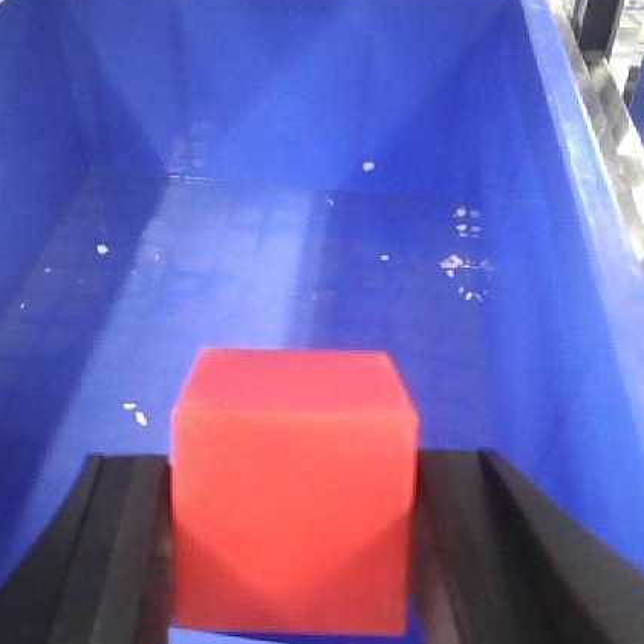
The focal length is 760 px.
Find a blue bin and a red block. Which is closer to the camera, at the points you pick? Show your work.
Blue bin: at (133, 164), depth: about 60.6 cm
Red block: at (297, 439), depth: about 10.3 cm
Comparison: 10.3 < 60.6
Answer: red block
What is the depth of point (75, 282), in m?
0.517
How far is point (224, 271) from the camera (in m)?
0.527
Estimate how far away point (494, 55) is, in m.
0.505
